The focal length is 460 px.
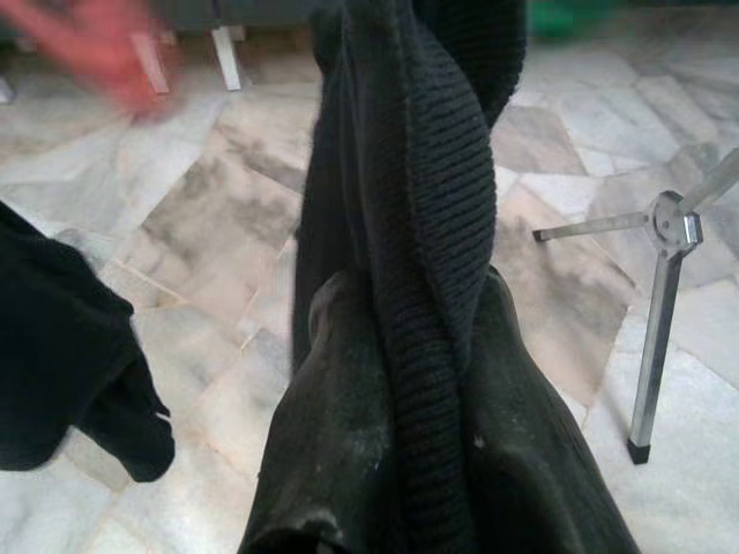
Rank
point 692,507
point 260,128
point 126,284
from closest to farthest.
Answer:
point 692,507 < point 126,284 < point 260,128

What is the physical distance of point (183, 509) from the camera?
0.658m

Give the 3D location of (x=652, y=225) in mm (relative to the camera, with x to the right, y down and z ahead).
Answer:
(369, -73, 596)

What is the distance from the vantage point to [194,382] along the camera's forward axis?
75.9 centimetres

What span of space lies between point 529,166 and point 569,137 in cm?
15.8

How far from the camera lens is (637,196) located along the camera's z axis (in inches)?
39.70

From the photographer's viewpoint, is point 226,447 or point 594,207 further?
point 594,207

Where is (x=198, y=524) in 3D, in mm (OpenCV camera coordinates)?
(-243, 344, 647)

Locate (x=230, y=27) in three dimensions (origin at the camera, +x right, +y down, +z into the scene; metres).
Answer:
(-0.315, -0.573, 1.026)

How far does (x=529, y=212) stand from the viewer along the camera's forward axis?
976mm

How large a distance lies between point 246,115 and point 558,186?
0.757 m

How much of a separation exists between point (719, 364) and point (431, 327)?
37.71 inches

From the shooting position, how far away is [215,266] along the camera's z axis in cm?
88.0

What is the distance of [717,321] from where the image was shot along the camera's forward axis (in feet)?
2.756

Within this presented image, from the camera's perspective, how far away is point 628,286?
0.876 meters

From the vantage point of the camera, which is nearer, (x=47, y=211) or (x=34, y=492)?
(x=34, y=492)

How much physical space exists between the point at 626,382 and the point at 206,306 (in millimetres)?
742

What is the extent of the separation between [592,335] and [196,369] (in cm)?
69.3

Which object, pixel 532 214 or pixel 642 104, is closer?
pixel 532 214

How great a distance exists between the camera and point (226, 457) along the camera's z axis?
2.285 ft

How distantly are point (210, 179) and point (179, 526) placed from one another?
0.676m

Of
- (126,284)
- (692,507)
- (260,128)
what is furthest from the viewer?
(260,128)

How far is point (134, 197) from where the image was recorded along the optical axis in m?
0.970
